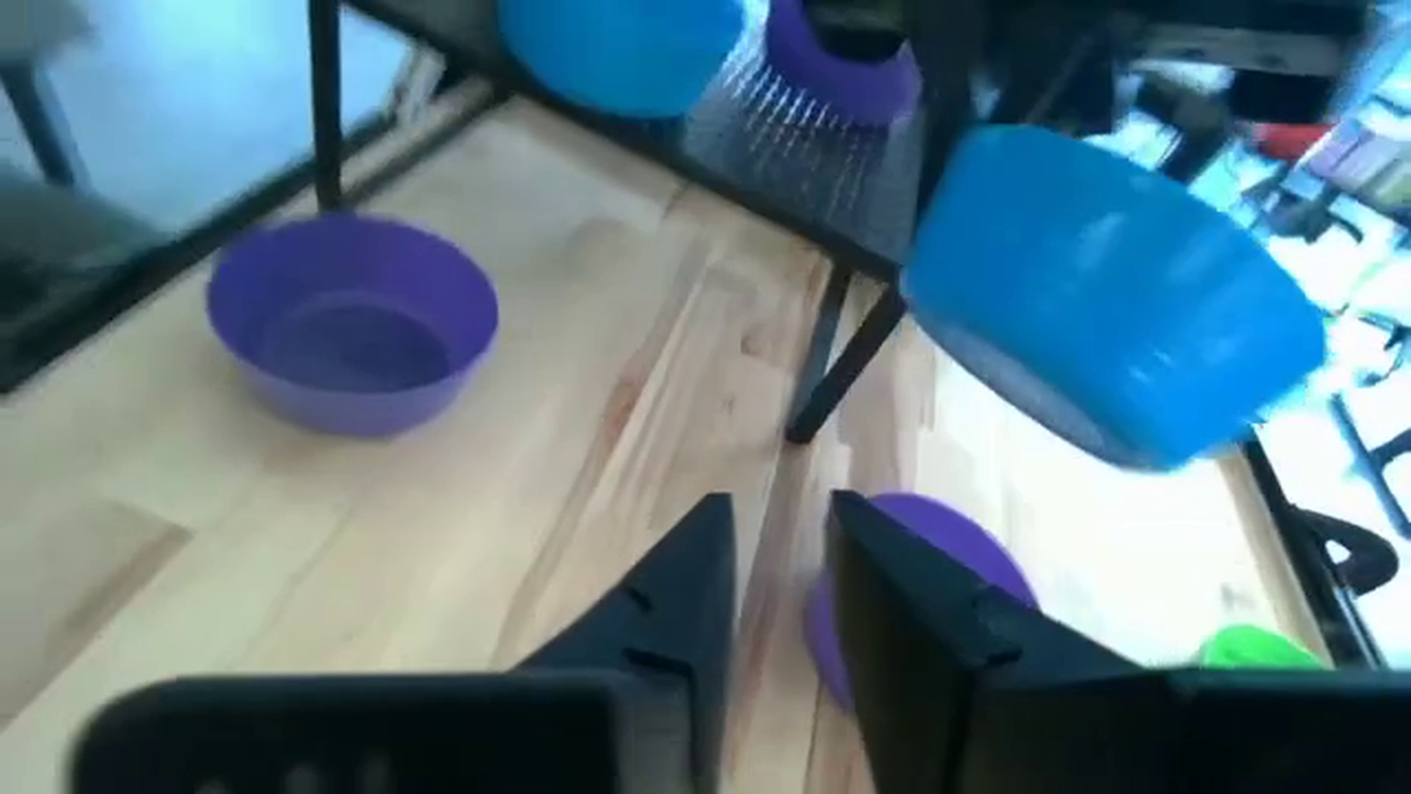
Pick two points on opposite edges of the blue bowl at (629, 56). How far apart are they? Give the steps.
Real size ≈ 9.3 cm
Edge pixels: (516, 59), (726, 59)
Size in pixels = 726 - 516 = 210 px
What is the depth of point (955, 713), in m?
0.061
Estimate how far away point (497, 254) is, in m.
0.435
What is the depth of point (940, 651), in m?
0.064
